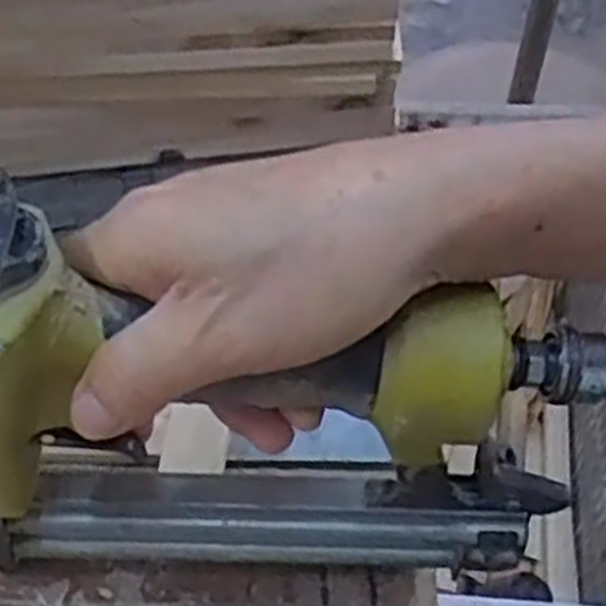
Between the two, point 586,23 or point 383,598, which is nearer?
point 383,598

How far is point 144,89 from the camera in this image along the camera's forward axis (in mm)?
486

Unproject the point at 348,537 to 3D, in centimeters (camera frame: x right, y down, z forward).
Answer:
(1.7, 8.6, 35.9)

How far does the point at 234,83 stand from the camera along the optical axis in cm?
48.1

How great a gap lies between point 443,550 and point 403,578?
2.3cm

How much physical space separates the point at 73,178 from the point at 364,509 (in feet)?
0.90

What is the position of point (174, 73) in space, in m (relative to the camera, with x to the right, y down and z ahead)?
(-0.060, -0.106, 0.475)

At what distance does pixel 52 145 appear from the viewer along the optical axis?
52.3 centimetres

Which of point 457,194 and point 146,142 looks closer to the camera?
point 457,194

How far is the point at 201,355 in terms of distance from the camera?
0.858 ft

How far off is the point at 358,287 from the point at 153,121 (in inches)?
11.23

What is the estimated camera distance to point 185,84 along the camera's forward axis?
18.95 inches

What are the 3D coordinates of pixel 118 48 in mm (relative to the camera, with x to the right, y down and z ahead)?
(-85, -115, 465)

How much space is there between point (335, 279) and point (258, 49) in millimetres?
239

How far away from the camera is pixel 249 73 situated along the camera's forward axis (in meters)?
0.48

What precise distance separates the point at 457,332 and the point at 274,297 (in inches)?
2.39

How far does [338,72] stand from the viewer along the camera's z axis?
47.7cm

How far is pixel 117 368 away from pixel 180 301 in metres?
0.03

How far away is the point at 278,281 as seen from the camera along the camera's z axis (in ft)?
0.84

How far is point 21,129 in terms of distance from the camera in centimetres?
51.1

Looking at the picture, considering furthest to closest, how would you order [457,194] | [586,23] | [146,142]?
[586,23]
[146,142]
[457,194]

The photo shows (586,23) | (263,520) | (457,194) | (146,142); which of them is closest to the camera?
(457,194)

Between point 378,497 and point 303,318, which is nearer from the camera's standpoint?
point 303,318
